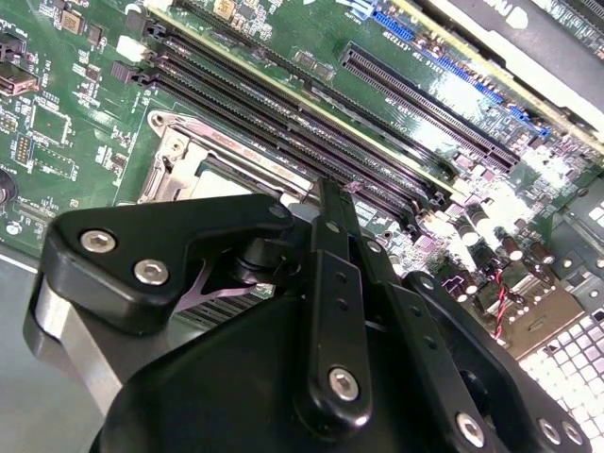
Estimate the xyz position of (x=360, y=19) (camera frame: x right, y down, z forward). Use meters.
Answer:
(0.023, -0.080, 0.145)

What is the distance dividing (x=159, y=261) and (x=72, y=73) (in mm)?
136

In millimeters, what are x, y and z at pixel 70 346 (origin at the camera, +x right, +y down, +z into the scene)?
(-46, 24, 73)

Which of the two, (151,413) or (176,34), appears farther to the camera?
(176,34)

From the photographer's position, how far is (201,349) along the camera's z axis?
0.07 metres

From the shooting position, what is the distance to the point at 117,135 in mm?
177

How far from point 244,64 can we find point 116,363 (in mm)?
99

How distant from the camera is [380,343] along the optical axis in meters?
0.09

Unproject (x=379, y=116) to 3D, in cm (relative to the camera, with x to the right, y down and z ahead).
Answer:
(3.5, -4.8, 16.4)

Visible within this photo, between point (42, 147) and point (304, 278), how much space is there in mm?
163

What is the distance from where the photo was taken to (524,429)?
0.08 metres

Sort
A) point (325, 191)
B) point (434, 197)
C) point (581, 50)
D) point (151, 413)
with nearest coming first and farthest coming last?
point (151, 413) < point (581, 50) < point (325, 191) < point (434, 197)

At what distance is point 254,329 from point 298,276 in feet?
0.09

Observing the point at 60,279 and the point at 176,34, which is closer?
the point at 60,279

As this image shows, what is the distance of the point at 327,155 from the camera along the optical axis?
0.17 metres

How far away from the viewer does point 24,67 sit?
0.16 meters

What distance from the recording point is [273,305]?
0.273 ft

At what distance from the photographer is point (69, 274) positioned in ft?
0.22

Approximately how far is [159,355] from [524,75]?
102 mm

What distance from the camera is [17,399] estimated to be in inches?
6.67

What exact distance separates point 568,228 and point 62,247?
21.0 centimetres

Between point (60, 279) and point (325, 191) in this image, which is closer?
point (60, 279)

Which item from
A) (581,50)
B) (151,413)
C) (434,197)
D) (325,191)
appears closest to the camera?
(151,413)
